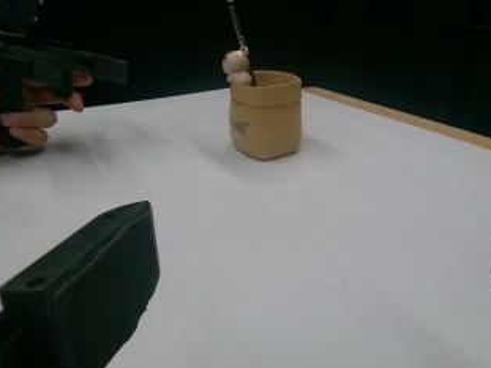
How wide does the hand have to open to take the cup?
My estimate is 75 millimetres.
